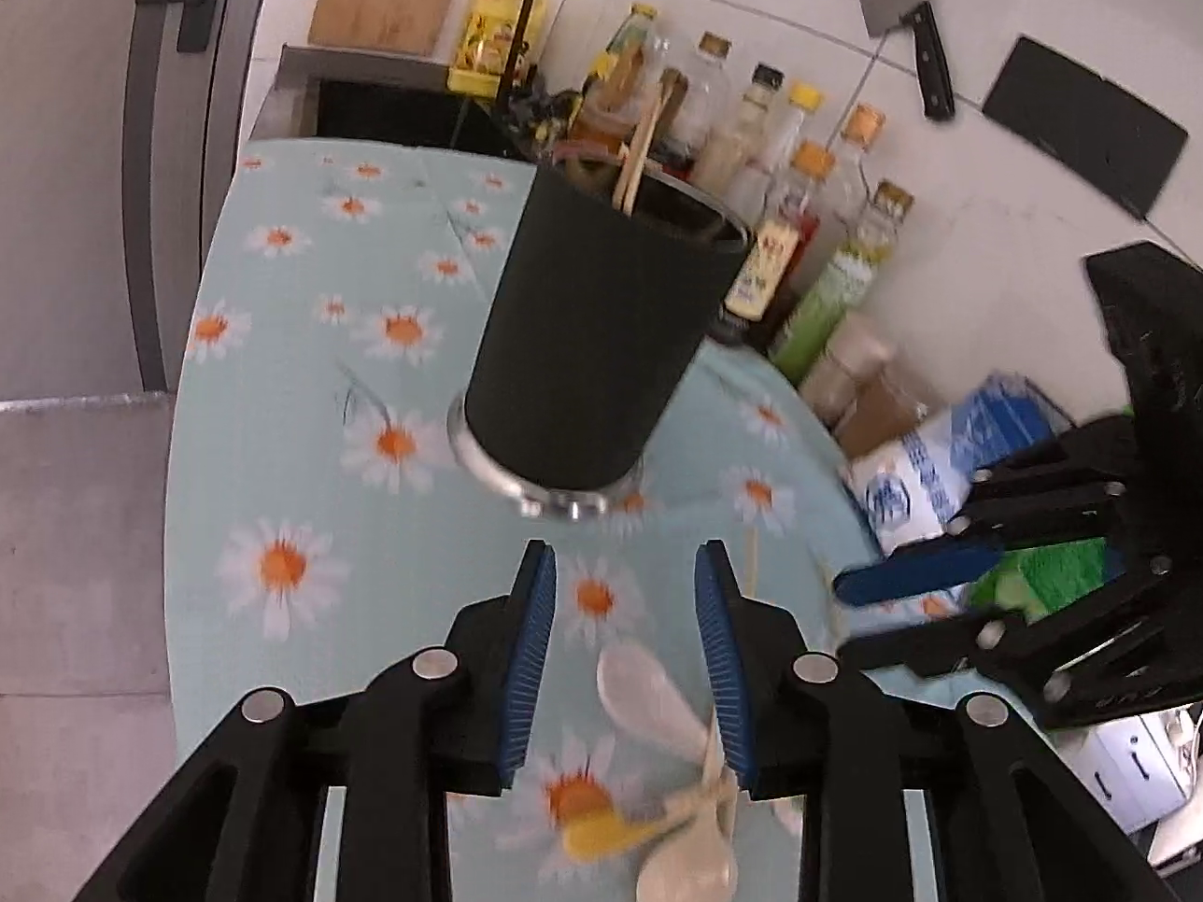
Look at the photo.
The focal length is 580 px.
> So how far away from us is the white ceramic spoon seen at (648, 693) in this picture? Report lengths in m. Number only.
0.243
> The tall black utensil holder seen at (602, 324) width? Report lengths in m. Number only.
0.099
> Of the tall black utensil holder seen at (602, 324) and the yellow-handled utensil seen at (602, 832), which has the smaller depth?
yellow-handled utensil
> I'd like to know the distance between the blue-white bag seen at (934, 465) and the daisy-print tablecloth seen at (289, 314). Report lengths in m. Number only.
0.471
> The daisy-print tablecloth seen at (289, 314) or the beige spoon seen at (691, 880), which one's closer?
beige spoon
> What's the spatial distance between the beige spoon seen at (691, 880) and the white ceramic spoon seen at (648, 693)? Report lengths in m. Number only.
0.092
